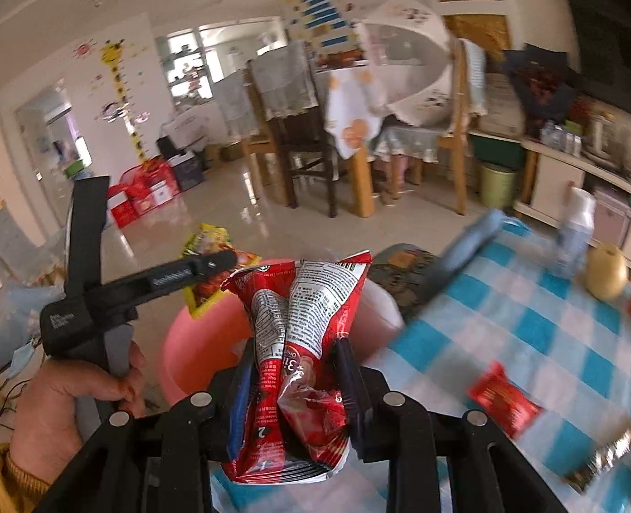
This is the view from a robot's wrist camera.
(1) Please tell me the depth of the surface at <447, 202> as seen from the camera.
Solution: 4.8 ft
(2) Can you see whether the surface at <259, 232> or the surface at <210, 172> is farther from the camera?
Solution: the surface at <210, 172>
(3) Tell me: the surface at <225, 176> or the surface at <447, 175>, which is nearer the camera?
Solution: the surface at <447, 175>
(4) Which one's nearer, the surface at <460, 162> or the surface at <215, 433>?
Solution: the surface at <215, 433>
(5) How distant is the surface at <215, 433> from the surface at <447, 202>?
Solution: 5.4 ft
